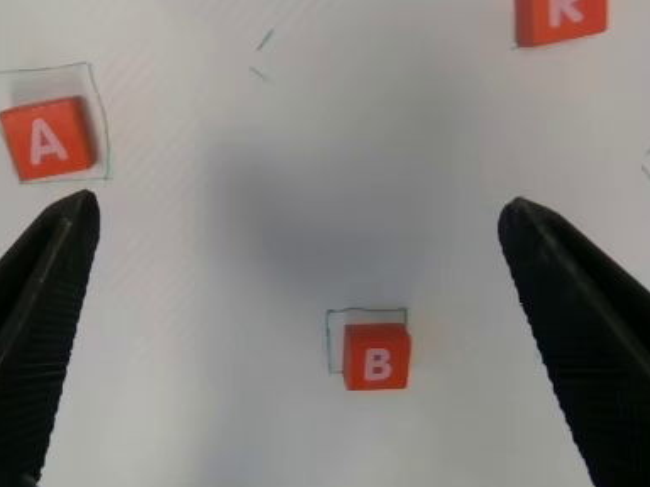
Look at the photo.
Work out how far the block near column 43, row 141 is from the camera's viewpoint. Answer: 20.6 cm.
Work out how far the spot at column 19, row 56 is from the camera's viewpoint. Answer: 20.7 cm.
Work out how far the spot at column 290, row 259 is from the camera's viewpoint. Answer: 25.8 cm.
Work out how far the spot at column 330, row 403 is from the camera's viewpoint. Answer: 29.1 cm.
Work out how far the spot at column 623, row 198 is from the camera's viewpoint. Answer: 27.3 cm.
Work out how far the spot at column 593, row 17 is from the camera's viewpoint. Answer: 22.4 cm.
